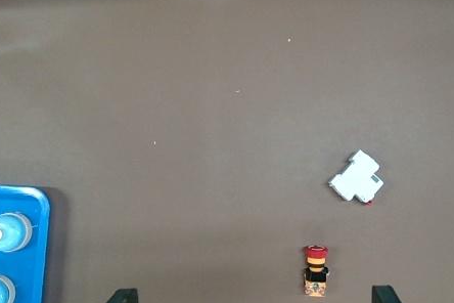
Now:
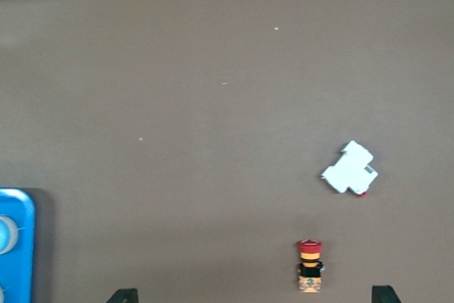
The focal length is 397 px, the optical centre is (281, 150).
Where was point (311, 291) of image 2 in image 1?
[316, 295]
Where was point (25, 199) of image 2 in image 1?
[40, 197]
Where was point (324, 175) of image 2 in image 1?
[332, 183]
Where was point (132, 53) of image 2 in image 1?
[149, 60]
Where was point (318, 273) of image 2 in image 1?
[324, 278]
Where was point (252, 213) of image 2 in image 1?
[260, 218]
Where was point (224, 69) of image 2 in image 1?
[237, 77]
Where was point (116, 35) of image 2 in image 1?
[134, 42]
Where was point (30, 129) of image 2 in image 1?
[48, 130]
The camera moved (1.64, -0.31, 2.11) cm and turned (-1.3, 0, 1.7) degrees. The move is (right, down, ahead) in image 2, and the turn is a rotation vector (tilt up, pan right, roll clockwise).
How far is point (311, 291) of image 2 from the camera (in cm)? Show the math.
In image 1: (316, 295)
Lens distortion: small
Without the rotation = (316, 295) rotated by (1.3, 0, -1.7) degrees = (320, 284)
Shift in x = 320 − 311 = 9 px, too small to triangulate
Estimated depth ≈ 63.2 cm
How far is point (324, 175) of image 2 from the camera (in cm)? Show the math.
In image 1: (332, 183)
Lens distortion: small
Without the rotation = (332, 183) rotated by (1.3, 0, -1.7) degrees = (333, 172)
Shift in x = 333 − 324 = 9 px, too small to triangulate
Estimated depth ≈ 62.6 cm
